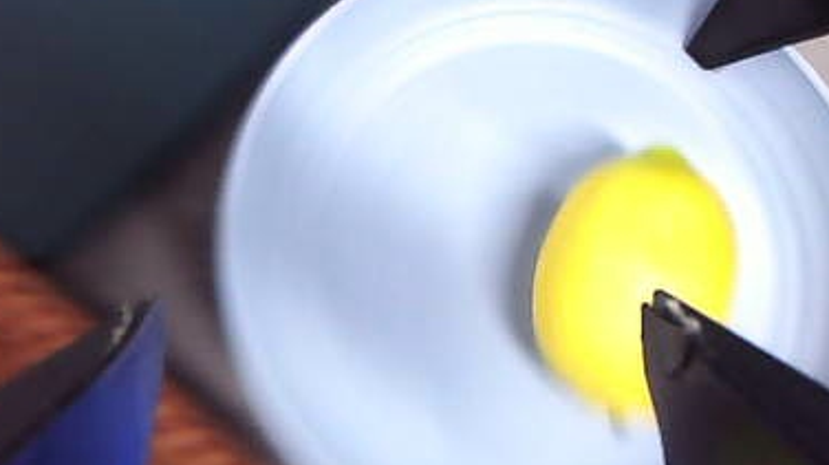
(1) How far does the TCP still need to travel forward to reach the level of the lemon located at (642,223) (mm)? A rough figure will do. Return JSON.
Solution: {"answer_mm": 167}
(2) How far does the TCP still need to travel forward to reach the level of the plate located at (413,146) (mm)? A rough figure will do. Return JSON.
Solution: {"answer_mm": 249}
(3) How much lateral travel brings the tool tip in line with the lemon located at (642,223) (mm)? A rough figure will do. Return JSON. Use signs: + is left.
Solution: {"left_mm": -70}
